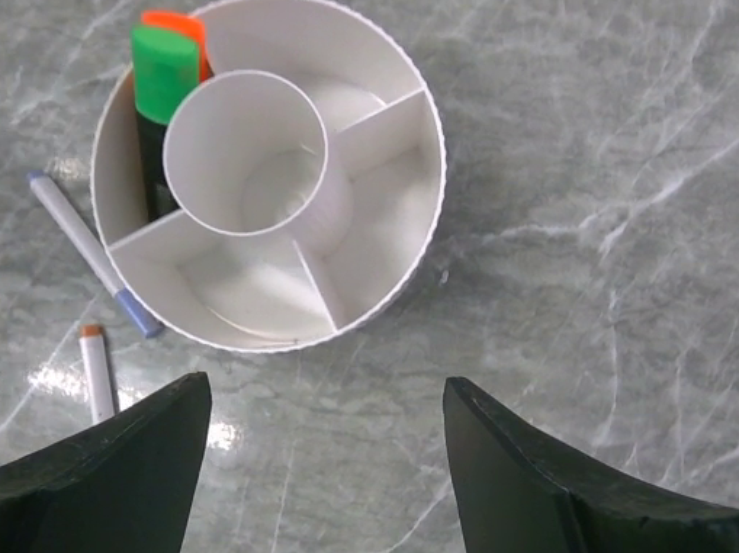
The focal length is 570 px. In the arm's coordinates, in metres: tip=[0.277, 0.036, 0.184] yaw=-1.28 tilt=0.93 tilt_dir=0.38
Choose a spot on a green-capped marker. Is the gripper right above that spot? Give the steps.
Green-capped marker: pixel (163, 67)
Where the gripper would land: (375, 365)
Offset right in the picture ≈ -0.070 m
Offset up in the picture ≈ 0.116 m
Picture right, in the arm's axes = (cos(yaw), sin(yaw)) = (cos(-1.28), sin(-1.28)) = (0.287, -0.958)
Picture up, in the arm's axes = (-sin(yaw), cos(yaw)) = (0.958, 0.287)
Move = offset right × picture right + offset up × picture up = -0.070 × (0.287, -0.958) + 0.116 × (0.958, 0.287) = (0.091, 0.100) m
New position = tip + move = (0.277, 0.036) + (0.091, 0.100) = (0.368, 0.136) m
Length of the move = √(0.091² + 0.100²) = 0.135 m
Lined up (within 0.02 m)? 0.135 ≥ 0.02, so no
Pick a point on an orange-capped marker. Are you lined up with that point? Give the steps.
Orange-capped marker: pixel (180, 28)
Where the gripper would land: (375, 365)
Offset right in the picture ≈ -0.064 m
Offset up in the picture ≈ 0.132 m
Picture right, in the arm's axes = (cos(yaw), sin(yaw)) = (cos(-1.28), sin(-1.28)) = (0.287, -0.958)
Picture up, in the arm's axes = (-sin(yaw), cos(yaw)) = (0.958, 0.287)
Move = offset right × picture right + offset up × picture up = -0.064 × (0.287, -0.958) + 0.132 × (0.958, 0.287) = (0.108, 0.099) m
New position = tip + move = (0.277, 0.036) + (0.108, 0.099) = (0.385, 0.135) m
Length of the move = √(0.108² + 0.099²) = 0.147 m
Lined up (within 0.02 m)? 0.147 ≥ 0.02, so no
